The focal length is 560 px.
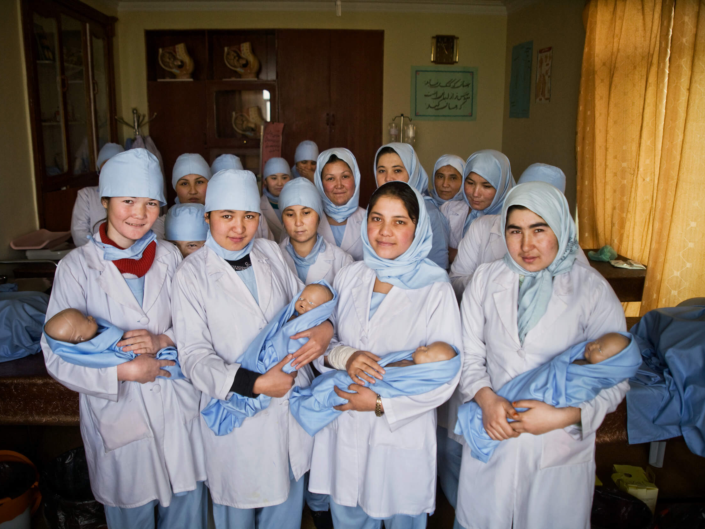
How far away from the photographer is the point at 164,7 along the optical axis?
6.16 m

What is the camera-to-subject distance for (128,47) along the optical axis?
20.5 ft

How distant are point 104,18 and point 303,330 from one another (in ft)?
17.8

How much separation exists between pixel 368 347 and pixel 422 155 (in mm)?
5072

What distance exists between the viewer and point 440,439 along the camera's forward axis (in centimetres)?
258

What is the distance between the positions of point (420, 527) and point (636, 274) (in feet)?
7.69

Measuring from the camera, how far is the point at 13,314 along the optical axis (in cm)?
239

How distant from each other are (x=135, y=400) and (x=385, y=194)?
1175mm

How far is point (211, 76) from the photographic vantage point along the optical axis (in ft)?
21.2

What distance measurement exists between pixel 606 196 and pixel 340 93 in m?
3.45

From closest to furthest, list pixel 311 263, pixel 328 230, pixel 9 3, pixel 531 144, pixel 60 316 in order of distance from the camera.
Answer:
pixel 60 316 < pixel 311 263 < pixel 328 230 < pixel 9 3 < pixel 531 144

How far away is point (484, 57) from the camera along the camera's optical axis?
651 cm

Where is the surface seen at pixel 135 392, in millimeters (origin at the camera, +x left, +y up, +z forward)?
(794, -469, 2025)

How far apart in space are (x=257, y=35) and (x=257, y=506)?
5.77 meters

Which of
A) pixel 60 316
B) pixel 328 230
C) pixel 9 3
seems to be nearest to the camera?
pixel 60 316

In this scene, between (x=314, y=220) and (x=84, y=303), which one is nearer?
(x=84, y=303)

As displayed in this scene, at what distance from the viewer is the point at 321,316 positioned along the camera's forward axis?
1939 mm

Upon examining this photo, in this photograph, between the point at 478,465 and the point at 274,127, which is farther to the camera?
the point at 274,127

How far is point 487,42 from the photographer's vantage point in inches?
256

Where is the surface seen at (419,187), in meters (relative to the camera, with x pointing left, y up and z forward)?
(-0.39, 0.45, 3.30)

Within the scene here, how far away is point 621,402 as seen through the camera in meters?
2.25

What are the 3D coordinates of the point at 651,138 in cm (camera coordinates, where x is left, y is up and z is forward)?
(-196, 82, 370)
